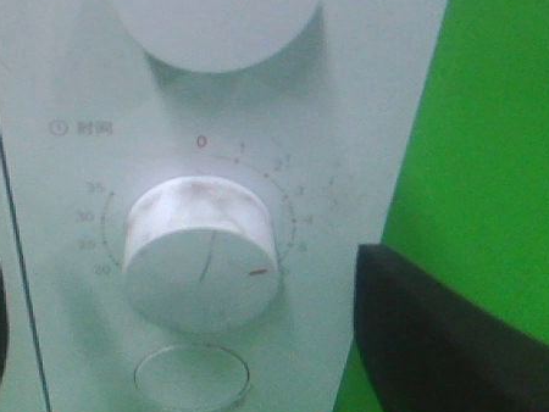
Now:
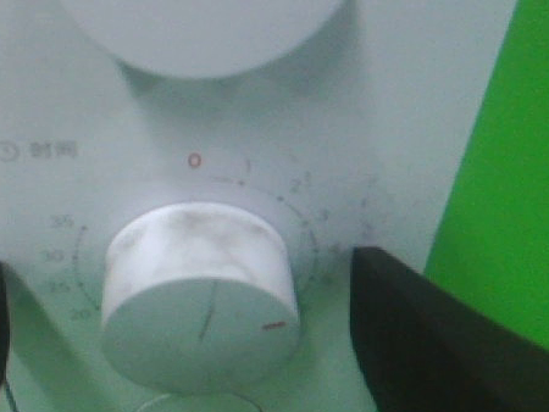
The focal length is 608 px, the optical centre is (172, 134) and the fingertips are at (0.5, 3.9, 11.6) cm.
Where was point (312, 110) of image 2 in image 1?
[291, 105]
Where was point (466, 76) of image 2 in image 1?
[406, 85]
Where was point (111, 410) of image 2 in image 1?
[121, 361]
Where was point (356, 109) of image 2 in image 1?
[324, 106]
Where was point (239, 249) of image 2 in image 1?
[234, 210]
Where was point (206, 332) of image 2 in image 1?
[206, 275]
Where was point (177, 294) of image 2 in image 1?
[184, 241]
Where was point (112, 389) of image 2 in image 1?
[124, 341]
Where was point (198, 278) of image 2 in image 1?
[201, 228]
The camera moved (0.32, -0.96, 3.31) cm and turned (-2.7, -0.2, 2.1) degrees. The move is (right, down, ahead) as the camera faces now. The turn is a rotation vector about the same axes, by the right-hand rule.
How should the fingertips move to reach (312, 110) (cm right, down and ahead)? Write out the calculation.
Same point in image 1: (291, 105)
Lens distortion: small
Without the rotation = (291, 105) rotated by (2.7, 0.2, -2.1) degrees = (292, 72)
Disparity in y = 72 - 110 = -38 px
Pixels from centre = 72 - 134 = -62 px
Depth = (focal length * move down - pixels from centre * move ahead) / disparity = (608 * (-0.96) - (-62) * 3.31) / (-38) = (-583.68 - (-205.22)) / (-38) = -378.46 / (-38) = 10.0 cm
Right of the camera = (x - centre x) * depth / focal length = (312 - 172) * 10.0 / 608 = 2.3 cm
Down from the camera = (y - centre y) * depth / focal length = (110 - 134) * 10.0 / 608 = -0.4 cm
Offset = (right, down, depth) - fingertips = (2.3, -0.4, 10.0) - (0.5, 3.9, 11.6) = (1.8, -4.3, -1.6) cm
Would closing now pinch that exact spot? no
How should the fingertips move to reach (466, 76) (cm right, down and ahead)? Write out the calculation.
Same point in image 1: (406, 85)
Lens distortion: small
Without the rotation = (406, 85) rotated by (2.7, 0.2, -2.1) degrees = (407, 47)
Disparity in x = 407 - 466 = -59 px
Pixels from centre = 407 - 172 = 235 px
Depth = (focal length * move right - pixels from centre * move ahead) / disparity = (608 * 0.32 - 235 * 3.31) / (-59) = (194.56 - 777.85) / (-59) = -583.29 / (-59) = 9.9 cm
Right of the camera = (x - centre x) * depth / focal length = (466 - 172) * 9.9 / 608 = 4.8 cm
Down from the camera = (y - centre y) * depth / focal length = (76 - 134) * 9.9 / 608 = -0.9 cm
Offset = (right, down, depth) - fingertips = (4.8, -0.9, 9.9) - (0.5, 3.9, 11.6) = (4.3, -4.8, -1.7) cm
Would closing now pinch that exact spot? no
